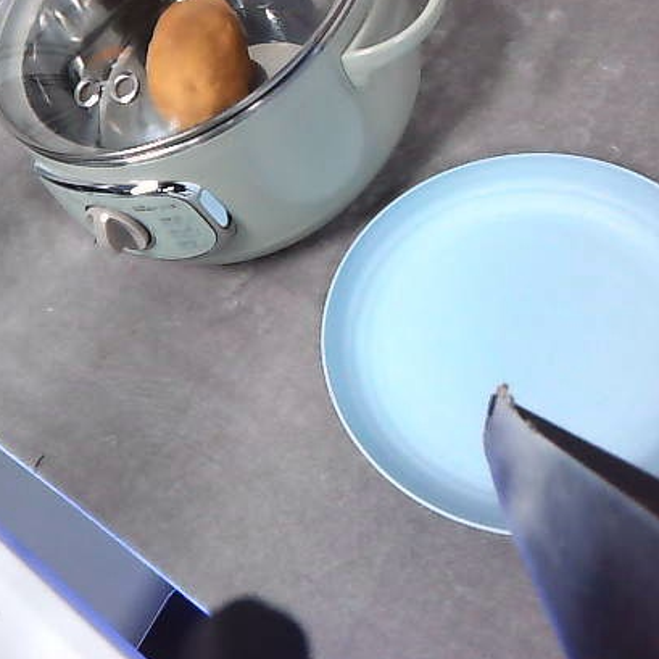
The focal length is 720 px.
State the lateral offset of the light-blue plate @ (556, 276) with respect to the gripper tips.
Looks like 17.1 centimeters to the right.
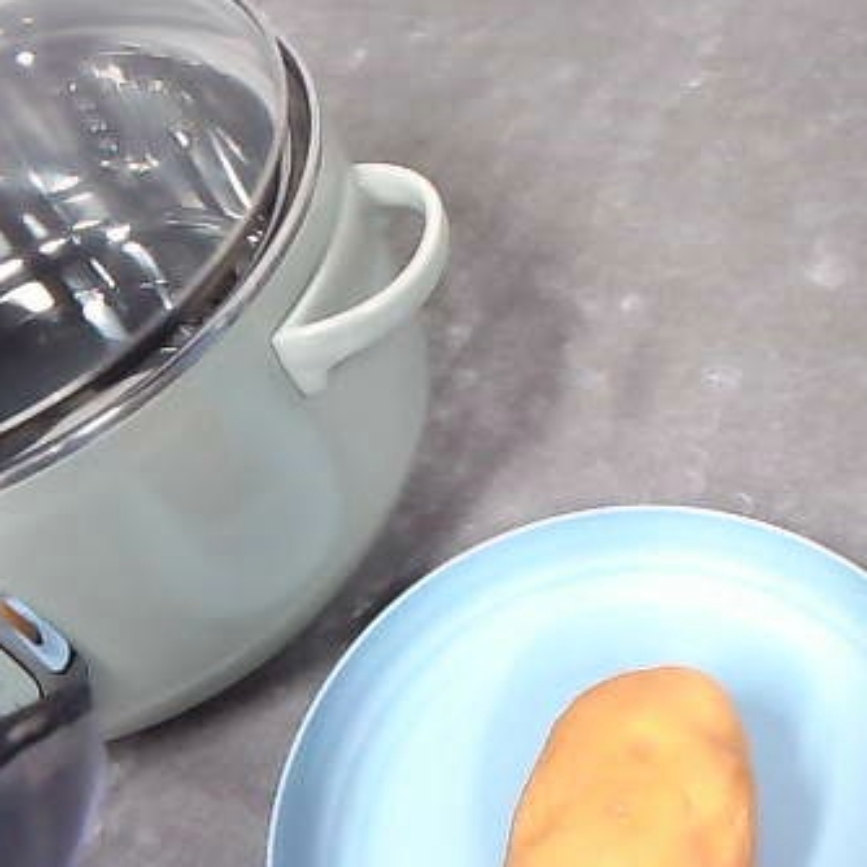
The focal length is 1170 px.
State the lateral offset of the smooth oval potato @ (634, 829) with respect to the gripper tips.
Looks like 2.9 centimeters to the right.
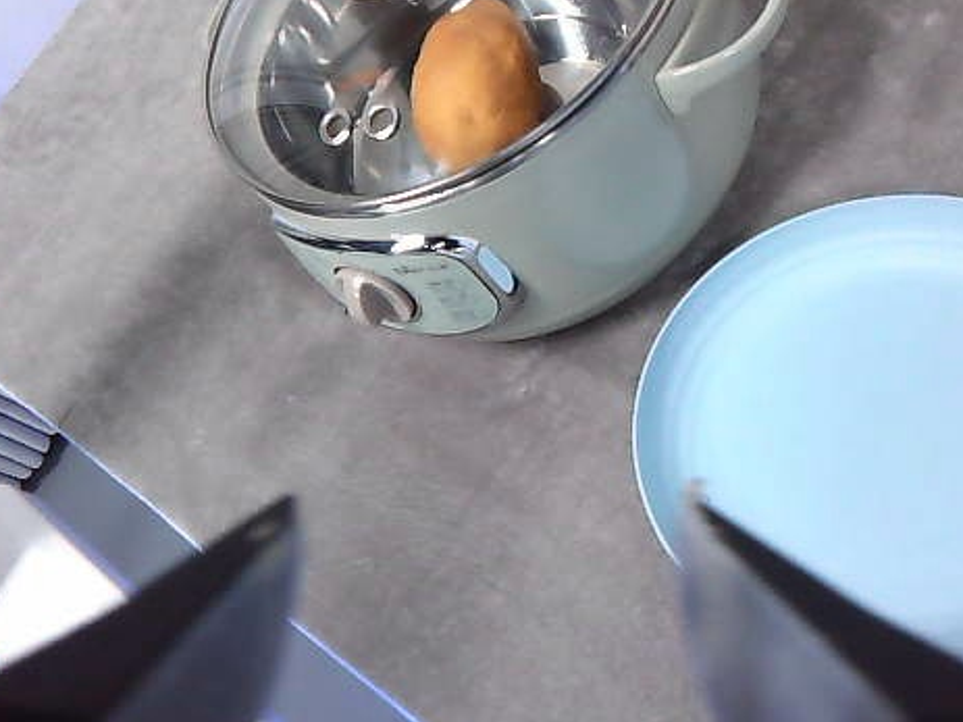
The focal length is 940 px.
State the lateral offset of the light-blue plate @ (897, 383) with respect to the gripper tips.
Looks like 16.8 centimeters to the right.
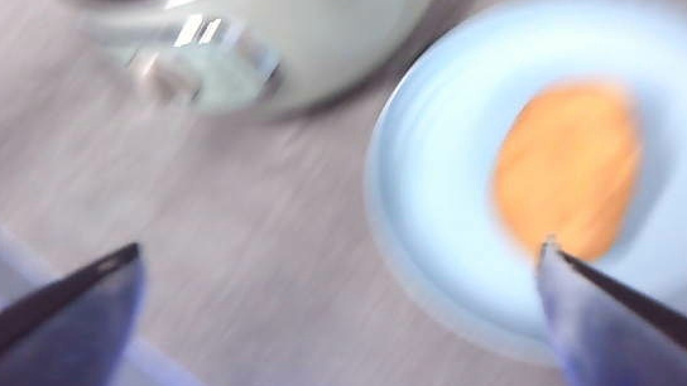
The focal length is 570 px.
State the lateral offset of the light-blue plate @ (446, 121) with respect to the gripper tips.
Looks like 6.3 centimeters to the right.
